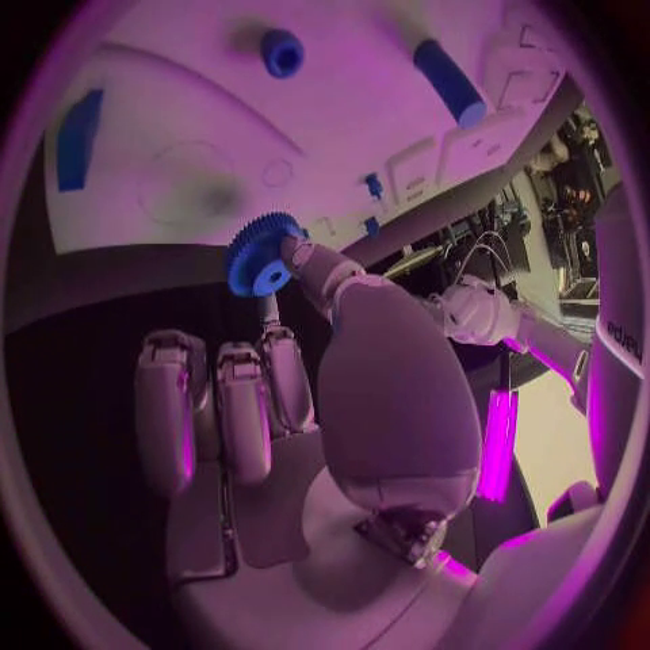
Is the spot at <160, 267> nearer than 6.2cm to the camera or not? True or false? False.
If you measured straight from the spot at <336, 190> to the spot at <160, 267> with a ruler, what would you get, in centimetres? 19.1
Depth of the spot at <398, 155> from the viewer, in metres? 0.134
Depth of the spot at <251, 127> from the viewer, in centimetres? 7.2
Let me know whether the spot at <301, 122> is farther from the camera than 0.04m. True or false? True.
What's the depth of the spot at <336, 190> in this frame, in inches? 6.4
